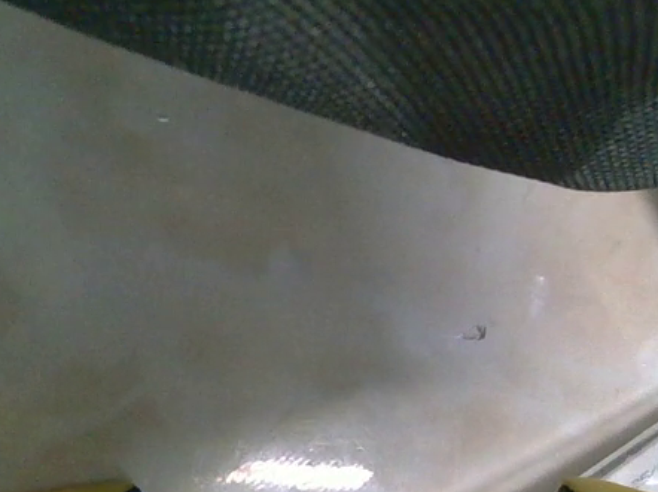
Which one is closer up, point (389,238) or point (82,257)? Point (82,257)
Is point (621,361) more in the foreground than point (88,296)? No
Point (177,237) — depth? 8.3 centimetres
